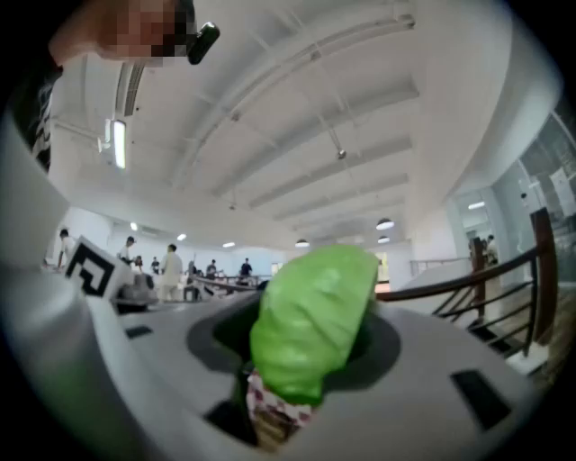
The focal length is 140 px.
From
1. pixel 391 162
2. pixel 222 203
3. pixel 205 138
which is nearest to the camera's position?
pixel 205 138

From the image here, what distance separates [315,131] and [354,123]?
779 mm

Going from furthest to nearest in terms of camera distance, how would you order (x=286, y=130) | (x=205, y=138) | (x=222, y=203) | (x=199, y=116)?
(x=222, y=203) → (x=286, y=130) → (x=205, y=138) → (x=199, y=116)

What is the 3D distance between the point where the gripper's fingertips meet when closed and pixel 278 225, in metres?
5.95

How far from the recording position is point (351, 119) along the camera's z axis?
178.5cm

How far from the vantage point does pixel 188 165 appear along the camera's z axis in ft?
7.70

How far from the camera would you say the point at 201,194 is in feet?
11.95

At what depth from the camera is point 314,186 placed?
4.02m

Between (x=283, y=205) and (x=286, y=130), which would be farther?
(x=283, y=205)

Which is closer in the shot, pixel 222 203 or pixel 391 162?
pixel 391 162

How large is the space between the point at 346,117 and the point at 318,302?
106.83 inches

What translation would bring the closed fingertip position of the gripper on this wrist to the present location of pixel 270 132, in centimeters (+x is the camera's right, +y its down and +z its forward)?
(-38.5, -182.9, 214.4)

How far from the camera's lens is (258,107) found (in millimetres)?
1722

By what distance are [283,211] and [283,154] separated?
10.086ft

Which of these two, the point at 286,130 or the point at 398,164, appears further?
the point at 398,164

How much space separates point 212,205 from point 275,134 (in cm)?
297.0

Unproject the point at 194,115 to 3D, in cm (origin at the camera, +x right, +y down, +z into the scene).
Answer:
(-152.3, -175.6, 150.6)

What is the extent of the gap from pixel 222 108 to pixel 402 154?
394.9cm

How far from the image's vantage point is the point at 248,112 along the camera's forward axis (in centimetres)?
178.1

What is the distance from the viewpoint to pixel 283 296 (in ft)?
0.23

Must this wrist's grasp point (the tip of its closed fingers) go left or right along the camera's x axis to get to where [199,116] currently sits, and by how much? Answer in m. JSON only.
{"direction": "left", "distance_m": 1.448}

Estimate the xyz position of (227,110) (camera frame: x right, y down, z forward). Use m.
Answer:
(-0.947, -1.725, 1.528)

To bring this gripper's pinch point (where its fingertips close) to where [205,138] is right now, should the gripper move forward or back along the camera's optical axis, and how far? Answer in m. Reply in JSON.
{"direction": "forward", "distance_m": 1.776}

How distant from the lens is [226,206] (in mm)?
4304

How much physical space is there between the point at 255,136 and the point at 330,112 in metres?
1.45

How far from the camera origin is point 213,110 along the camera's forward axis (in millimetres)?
1500

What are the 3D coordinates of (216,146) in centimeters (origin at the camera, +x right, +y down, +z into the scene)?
(-150.6, -162.0, 229.4)
